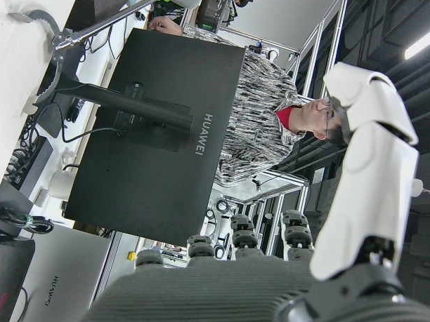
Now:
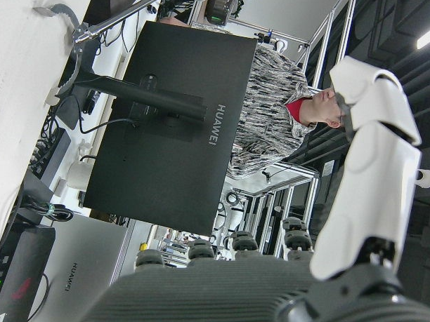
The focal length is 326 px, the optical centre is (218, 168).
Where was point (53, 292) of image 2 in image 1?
[32, 307]
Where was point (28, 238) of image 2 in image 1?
[4, 251]
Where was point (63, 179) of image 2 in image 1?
[45, 188]
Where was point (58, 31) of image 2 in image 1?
[37, 38]
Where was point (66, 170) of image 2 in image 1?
[48, 180]
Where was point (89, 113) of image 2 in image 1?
[73, 121]
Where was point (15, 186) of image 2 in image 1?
out of view
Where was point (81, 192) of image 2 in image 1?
[64, 202]
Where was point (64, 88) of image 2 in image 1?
[42, 96]
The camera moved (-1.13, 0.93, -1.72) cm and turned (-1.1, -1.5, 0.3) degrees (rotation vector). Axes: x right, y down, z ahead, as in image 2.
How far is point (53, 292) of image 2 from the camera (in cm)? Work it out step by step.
Match in image 1: (32, 307)
Lens distortion: small
Without the rotation = (32, 307) rotated by (1.1, 1.5, -0.3) degrees = (45, 299)
Parallax in x = 45 − 53 = -8 px, too small to triangulate
Depth ≈ 83.5 cm
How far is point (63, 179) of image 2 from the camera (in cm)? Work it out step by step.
Match in image 1: (45, 188)
Lens distortion: small
Without the rotation = (45, 188) rotated by (1.1, 1.5, -0.3) degrees = (56, 182)
Parallax in x = 56 − 63 = -7 px, too small to triangulate
Depth ≈ 89.0 cm
